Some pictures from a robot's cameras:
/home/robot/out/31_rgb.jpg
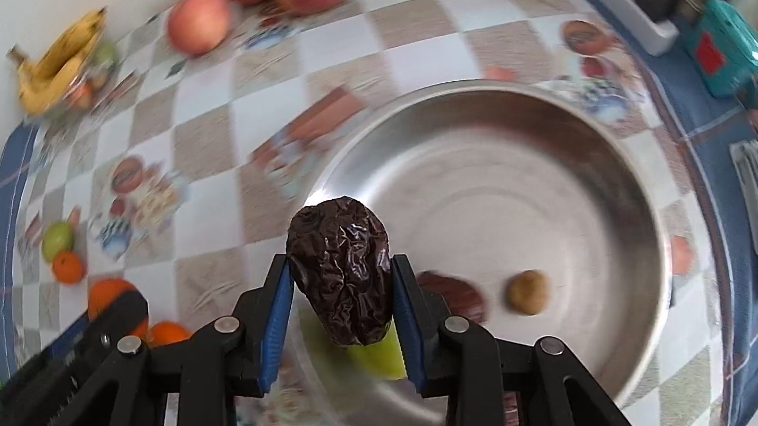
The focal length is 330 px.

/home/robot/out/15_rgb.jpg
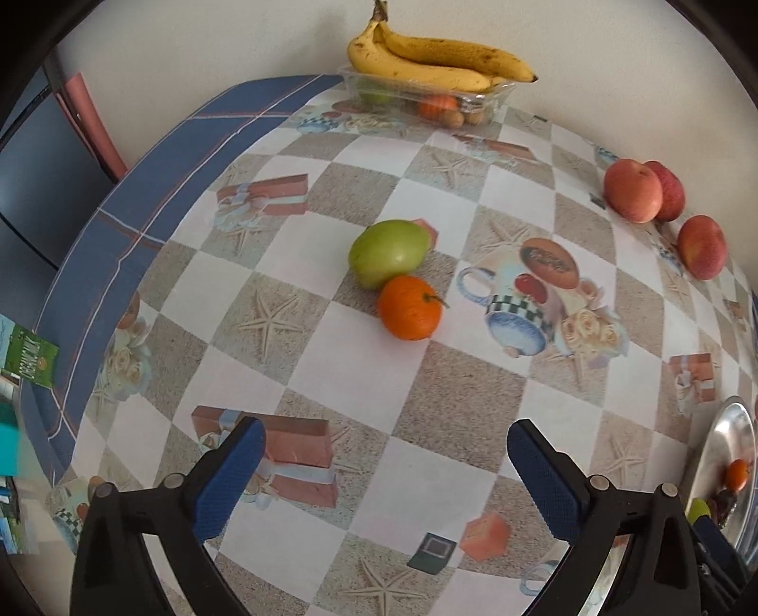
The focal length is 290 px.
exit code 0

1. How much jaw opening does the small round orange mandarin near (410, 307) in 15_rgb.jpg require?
In reality, the small round orange mandarin near (410, 307) in 15_rgb.jpg is 3.6cm wide.
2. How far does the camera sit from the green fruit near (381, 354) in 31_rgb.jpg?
Seen from the camera, the green fruit near (381, 354) in 31_rgb.jpg lies at a depth of 14.0cm.
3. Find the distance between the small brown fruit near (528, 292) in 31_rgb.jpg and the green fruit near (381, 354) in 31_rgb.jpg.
The segment joining the small brown fruit near (528, 292) in 31_rgb.jpg and the green fruit near (381, 354) in 31_rgb.jpg has a length of 8.2cm.
